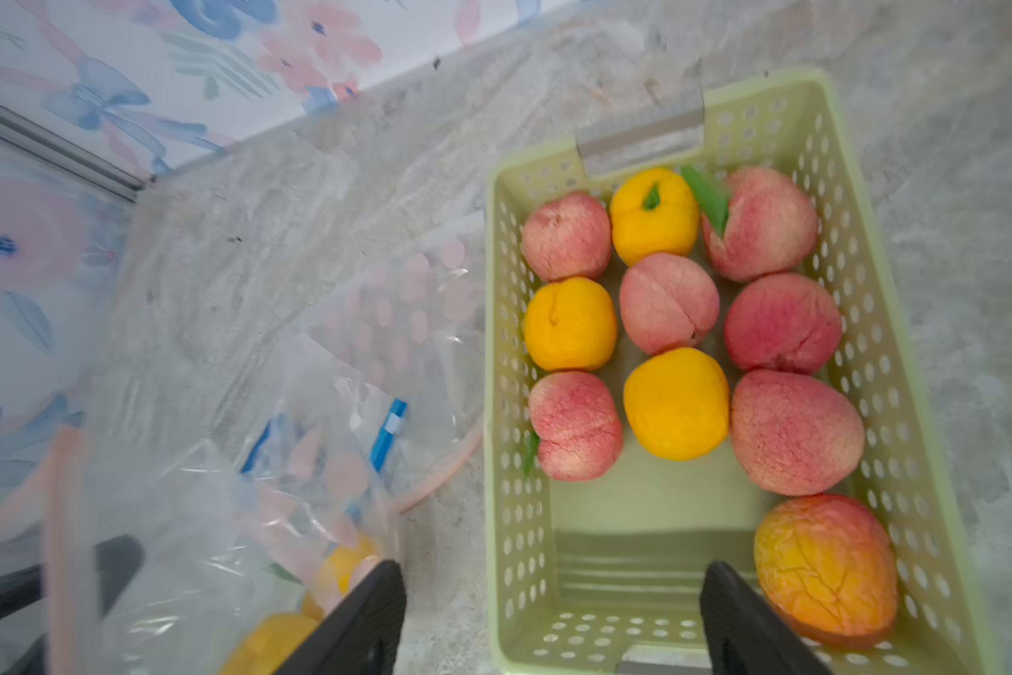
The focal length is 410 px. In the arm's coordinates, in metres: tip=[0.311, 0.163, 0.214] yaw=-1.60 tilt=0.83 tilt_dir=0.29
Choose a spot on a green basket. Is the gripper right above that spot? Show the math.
Green basket: pixel (603, 550)
Where the gripper would land: (655, 525)
Gap right in the picture ≈ -0.038 m
Gap up in the picture ≈ -0.016 m
Picture right, in the arm's axes = (cos(yaw), sin(yaw)) = (cos(-1.60), sin(-1.60)) = (-0.029, -1.000)
Picture up, in the arm's axes = (-sin(yaw), cos(yaw)) = (1.000, -0.029)
Move = gap right × picture right + gap up × picture up = -0.038 × (-0.029, -1.000) + (-0.016) × (1.000, -0.029) = (-0.015, 0.038) m
Goal = tip + move = (0.311, 0.163) + (-0.015, 0.038) = (0.296, 0.201) m
Distance to move = √((-0.015)² + 0.038²) = 0.041 m
Lined up (within 0.02 m)? 0.041 ≥ 0.02, so no
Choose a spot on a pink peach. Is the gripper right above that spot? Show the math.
Pink peach: pixel (668, 297)
Where the gripper would land: (655, 525)
Gap right in the picture ≈ 0.022 m
Gap up in the picture ≈ 0.129 m
Picture right, in the arm's axes = (cos(yaw), sin(yaw)) = (cos(-1.60), sin(-1.60)) = (-0.029, -1.000)
Picture up, in the arm's axes = (-sin(yaw), cos(yaw)) = (1.000, -0.029)
Move = gap right × picture right + gap up × picture up = 0.022 × (-0.029, -1.000) + 0.129 × (1.000, -0.029) = (0.128, -0.026) m
Goal = tip + move = (0.311, 0.163) + (0.128, -0.026) = (0.439, 0.137) m
Distance to move = √(0.128² + (-0.026)²) = 0.131 m
Lined up (within 0.02 m)? 0.131 ≥ 0.02, so no
